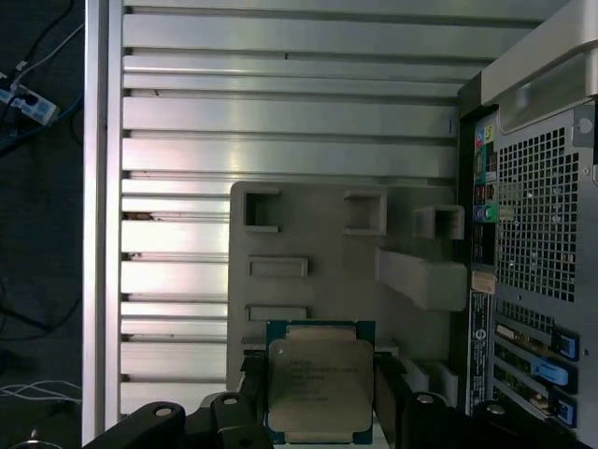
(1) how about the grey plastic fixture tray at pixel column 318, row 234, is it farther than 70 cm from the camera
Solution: no
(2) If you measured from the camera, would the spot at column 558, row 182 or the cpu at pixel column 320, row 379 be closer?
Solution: the cpu at pixel column 320, row 379
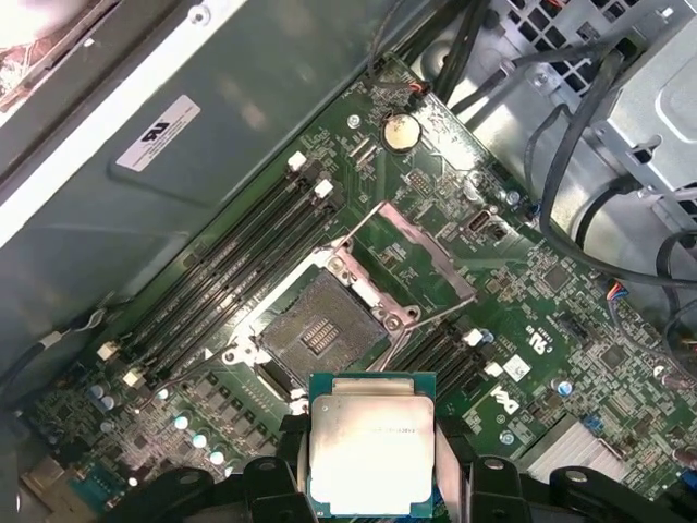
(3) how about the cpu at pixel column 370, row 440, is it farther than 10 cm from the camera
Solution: yes
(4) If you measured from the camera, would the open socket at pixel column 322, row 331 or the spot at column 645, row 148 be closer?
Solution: the spot at column 645, row 148
